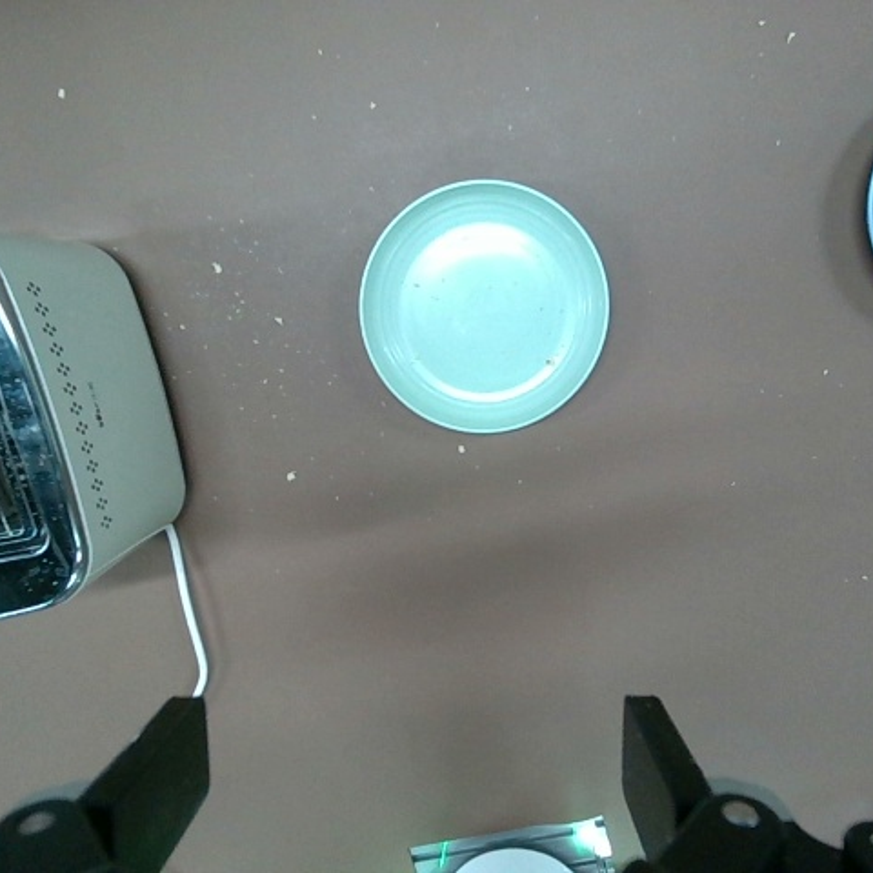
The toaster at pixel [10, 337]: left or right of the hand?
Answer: left
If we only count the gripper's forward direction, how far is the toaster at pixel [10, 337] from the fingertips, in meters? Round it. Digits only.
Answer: 0.26
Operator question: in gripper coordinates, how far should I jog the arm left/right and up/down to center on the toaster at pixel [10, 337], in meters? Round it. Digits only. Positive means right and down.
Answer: -0.26, -0.10
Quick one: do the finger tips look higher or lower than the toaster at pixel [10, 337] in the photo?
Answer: lower
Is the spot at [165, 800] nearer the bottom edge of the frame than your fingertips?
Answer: yes
